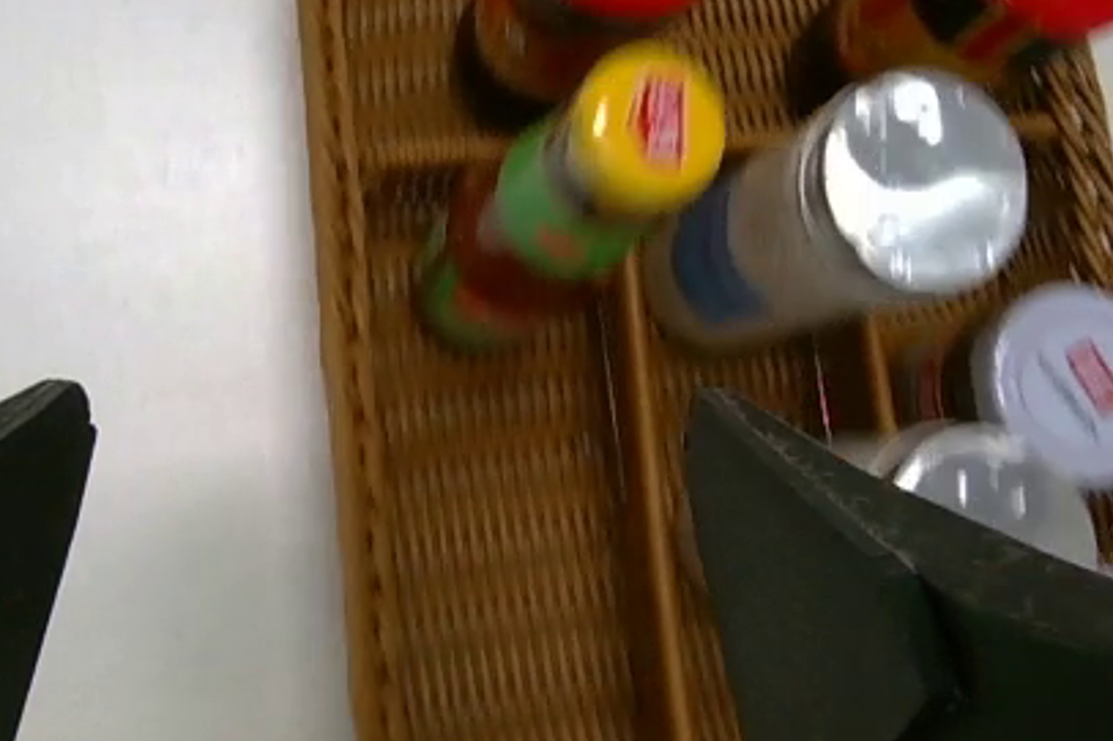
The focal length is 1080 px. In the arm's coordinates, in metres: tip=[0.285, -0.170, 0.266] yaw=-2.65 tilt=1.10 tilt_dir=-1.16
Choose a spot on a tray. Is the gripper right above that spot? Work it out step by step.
Tray: pixel (545, 731)
Spot straight below the gripper: (307, 477)
Gap right in the image: about 0.086 m
Gap up in the image: about -0.089 m
Image right, in the arm's axes = (cos(yaw), sin(yaw)) = (cos(-2.65), sin(-2.65)) = (-0.882, -0.472)
Image up, in the arm's axes = (-sin(yaw), cos(yaw)) = (0.472, -0.882)
Move = gap right * image right + gap up * image up = 0.086 * (-0.882, -0.472) + (-0.089) * (0.472, -0.882) = (-0.118, 0.038) m
Target = tip + move = (0.285, -0.170) + (-0.118, 0.038) = (0.167, -0.132) m
Length of the move = sqrt((-0.118)^2 + 0.038^2) = 0.124 m
Lined up (within 0.02 m)? 0.124 >= 0.02, so no
